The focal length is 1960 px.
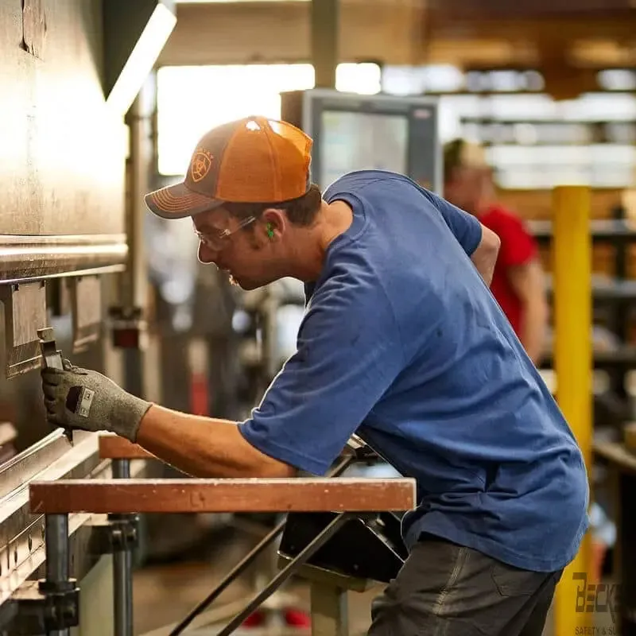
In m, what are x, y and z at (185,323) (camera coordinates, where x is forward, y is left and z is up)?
(10.30, 0.70, -0.03)

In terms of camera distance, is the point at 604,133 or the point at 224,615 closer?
the point at 224,615

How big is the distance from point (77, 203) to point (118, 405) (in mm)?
1236

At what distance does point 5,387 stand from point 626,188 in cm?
1051

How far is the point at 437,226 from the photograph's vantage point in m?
3.02

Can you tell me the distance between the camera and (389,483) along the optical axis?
2.71 meters

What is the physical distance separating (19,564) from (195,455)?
409 mm

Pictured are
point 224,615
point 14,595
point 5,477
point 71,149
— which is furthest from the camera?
point 224,615

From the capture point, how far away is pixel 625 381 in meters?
10.9

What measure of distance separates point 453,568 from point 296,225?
0.57 m

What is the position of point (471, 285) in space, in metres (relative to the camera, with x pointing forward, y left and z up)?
(2.96, -0.23, 0.05)

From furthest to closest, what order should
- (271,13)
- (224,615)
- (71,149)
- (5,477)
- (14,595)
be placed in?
(271,13), (224,615), (71,149), (5,477), (14,595)

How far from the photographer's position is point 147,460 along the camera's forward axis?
15.3ft

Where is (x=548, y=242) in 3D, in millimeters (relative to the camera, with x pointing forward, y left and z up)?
(11451, -1350, 444)

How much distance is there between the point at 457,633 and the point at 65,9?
1.63m

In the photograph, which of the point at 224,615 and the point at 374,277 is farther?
the point at 224,615

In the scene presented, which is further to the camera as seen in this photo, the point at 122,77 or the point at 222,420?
the point at 122,77

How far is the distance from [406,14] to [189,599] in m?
5.26

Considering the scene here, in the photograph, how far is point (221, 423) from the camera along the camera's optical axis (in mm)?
2817

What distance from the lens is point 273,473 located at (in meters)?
2.76

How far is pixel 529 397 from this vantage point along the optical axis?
296 cm

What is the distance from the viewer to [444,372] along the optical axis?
2845 millimetres

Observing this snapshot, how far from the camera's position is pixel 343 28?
12.2 metres
